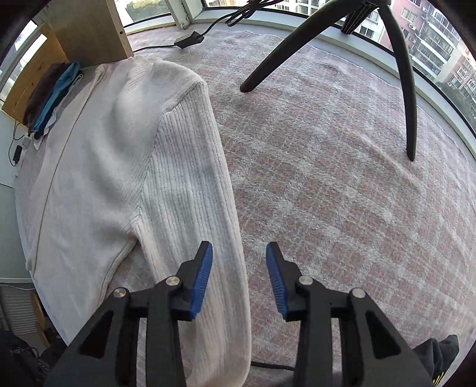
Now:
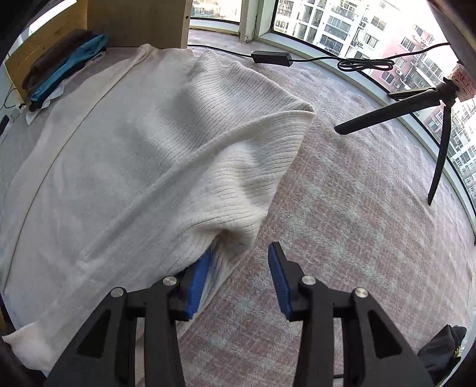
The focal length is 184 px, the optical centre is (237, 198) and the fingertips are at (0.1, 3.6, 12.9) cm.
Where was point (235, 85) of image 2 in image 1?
[151, 82]
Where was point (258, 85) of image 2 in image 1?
[166, 74]
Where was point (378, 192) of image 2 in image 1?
[292, 147]
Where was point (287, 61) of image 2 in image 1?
[196, 39]
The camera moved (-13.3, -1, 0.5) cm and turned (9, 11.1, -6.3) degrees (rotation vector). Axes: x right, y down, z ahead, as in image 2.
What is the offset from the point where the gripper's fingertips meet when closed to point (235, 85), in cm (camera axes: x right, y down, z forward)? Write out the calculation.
Match in image 1: (151, 82)
Lens distortion: too large to triangulate
Depth by eye ≈ 16.6 cm
Right of the camera ≈ -0.2 cm
Down from the camera ≈ -11.8 cm
Offset = (right, down, depth) - fingertips = (-0.2, -11.8, 16.6) - (0.1, 3.6, 12.9) = (-0.3, -15.4, 3.7) cm
Would closing now pinch that exact spot? no
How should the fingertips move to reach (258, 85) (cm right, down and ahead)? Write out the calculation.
Match in image 1: (166, 74)
Lens distortion: too large to triangulate
Depth by eye ≈ 16.2 cm
Right of the camera ≈ 2.1 cm
Down from the camera ≈ -11.6 cm
Offset = (right, down, depth) - fingertips = (2.1, -11.6, 16.2) - (0.1, 3.6, 12.9) = (2.0, -15.2, 3.3) cm
Would closing now pinch that exact spot? no
